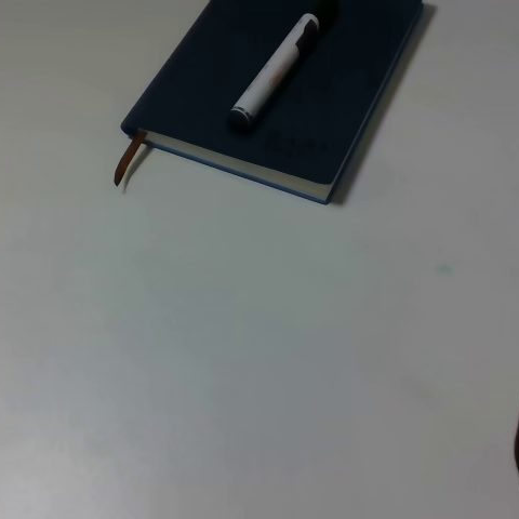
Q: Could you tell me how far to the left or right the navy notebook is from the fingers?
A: The sideways correction needed to align the end effector with the navy notebook is 5.1 cm right.
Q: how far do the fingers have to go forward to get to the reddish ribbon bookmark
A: In the pointing direction, the distance still to close between the jaws and the reddish ribbon bookmark is 33.6 cm.
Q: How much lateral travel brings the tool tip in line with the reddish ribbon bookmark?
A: I need to move sideways to line up with the reddish ribbon bookmark, and the move is 5.6 cm left.
